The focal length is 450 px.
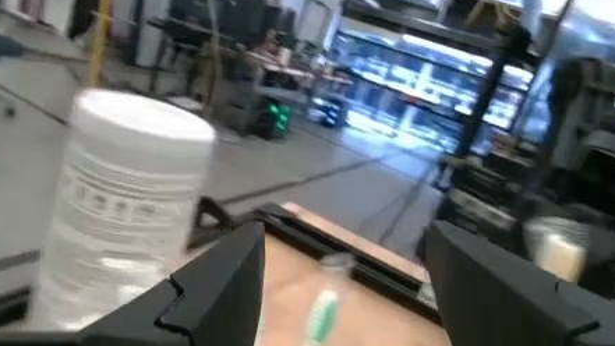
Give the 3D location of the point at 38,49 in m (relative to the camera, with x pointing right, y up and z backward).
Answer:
(-2.908, 1.333, -4.760)

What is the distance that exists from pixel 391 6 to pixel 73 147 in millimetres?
5901

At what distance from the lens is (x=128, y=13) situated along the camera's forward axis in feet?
17.285

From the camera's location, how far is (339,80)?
19.152ft

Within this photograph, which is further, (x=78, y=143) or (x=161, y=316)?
(x=78, y=143)

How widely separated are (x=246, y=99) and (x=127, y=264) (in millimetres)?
4701

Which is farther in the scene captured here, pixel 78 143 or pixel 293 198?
pixel 293 198

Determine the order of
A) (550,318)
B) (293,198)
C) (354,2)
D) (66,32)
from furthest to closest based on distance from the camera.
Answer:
(354,2)
(66,32)
(293,198)
(550,318)

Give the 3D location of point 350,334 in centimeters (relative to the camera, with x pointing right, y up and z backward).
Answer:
(5.1, -19.2, -54.5)

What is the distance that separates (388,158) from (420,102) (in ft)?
2.636

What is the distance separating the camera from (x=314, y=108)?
5970mm

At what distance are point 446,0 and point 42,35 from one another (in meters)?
4.837

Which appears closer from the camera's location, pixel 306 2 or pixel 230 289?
pixel 230 289

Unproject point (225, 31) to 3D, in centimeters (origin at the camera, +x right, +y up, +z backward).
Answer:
(-90.6, 155.7, -489.9)

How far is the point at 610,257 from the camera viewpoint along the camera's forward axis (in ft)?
0.904

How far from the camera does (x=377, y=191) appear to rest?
462.7 cm

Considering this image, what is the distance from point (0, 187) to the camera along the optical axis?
2280mm

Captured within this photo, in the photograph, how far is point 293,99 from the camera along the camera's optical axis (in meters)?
5.212

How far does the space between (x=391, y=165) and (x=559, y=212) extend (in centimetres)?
532.0

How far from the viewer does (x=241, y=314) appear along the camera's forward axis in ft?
0.274

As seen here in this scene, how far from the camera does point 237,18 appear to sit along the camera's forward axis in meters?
4.960

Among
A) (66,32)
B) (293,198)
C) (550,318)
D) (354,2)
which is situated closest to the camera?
(550,318)

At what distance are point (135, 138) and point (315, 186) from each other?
3784 mm
